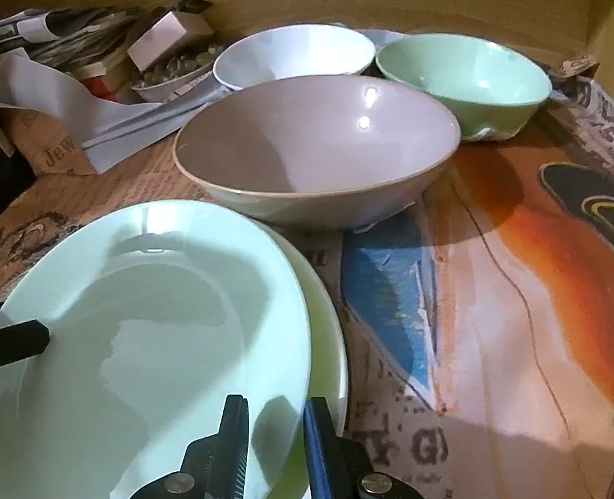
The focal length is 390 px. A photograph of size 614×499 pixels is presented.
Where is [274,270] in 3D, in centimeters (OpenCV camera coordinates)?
(-1.3, 0.8, 15.5)

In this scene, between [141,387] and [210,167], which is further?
[210,167]

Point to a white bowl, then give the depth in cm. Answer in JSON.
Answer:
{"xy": [294, 55], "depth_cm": 36.8}

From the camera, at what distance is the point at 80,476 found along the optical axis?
12.4 centimetres

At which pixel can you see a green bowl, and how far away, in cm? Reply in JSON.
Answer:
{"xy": [462, 70], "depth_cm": 32.1}

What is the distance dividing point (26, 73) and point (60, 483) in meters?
0.40

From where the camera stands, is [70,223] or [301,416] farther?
[70,223]

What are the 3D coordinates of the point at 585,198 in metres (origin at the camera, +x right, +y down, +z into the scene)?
(0.197, -0.045, 0.223)

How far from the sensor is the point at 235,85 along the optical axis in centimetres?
33.6

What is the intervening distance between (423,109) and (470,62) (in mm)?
154

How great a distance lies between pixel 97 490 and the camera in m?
0.12

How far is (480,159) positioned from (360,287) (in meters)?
0.15

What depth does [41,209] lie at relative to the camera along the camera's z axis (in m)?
0.31

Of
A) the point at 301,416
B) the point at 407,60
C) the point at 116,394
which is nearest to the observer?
the point at 301,416

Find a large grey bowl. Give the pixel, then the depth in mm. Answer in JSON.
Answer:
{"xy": [318, 156], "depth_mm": 266}

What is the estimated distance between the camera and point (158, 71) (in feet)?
1.21

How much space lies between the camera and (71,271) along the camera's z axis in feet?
0.61

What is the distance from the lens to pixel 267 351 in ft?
0.47

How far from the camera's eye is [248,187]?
23.9 cm

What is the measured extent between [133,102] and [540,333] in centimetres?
42.4
